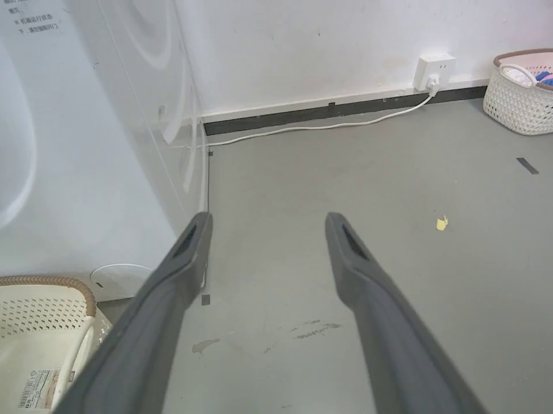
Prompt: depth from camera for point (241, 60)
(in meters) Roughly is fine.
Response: 0.73 m

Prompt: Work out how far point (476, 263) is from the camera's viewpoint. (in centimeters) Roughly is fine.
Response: 55 cm

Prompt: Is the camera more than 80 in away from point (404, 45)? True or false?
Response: false

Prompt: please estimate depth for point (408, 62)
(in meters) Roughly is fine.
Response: 0.81 m

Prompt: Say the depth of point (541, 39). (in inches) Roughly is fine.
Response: 32 in

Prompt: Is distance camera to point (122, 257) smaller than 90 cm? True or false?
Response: true

